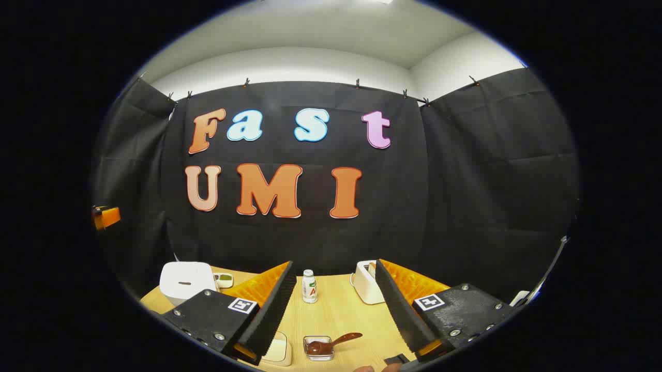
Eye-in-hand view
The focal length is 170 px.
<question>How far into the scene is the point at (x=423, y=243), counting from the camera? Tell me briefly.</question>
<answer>Depth: 90.1 centimeters.</answer>
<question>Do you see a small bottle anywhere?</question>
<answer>Yep</answer>
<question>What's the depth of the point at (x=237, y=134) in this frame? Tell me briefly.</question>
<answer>76.6 centimeters.</answer>
